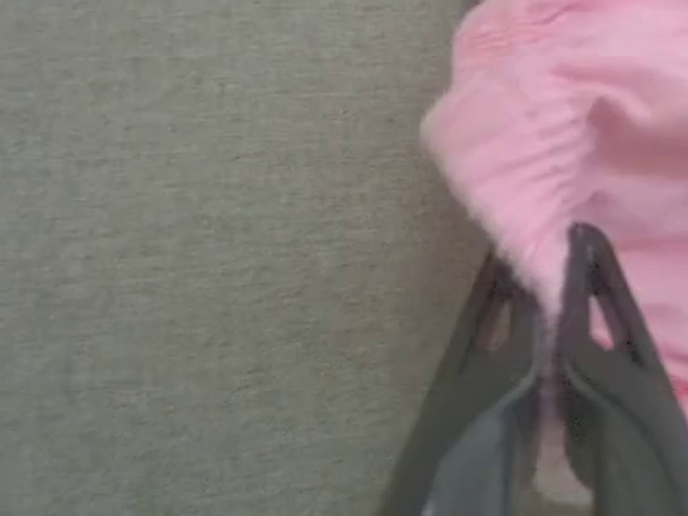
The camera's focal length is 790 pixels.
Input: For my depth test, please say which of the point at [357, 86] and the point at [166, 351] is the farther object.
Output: The point at [357, 86]
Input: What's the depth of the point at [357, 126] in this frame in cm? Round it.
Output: Approximately 20 cm
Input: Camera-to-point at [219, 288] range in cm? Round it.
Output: Approximately 18 cm
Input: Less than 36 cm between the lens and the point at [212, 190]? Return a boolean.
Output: True
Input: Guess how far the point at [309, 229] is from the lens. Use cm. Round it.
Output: Approximately 19 cm
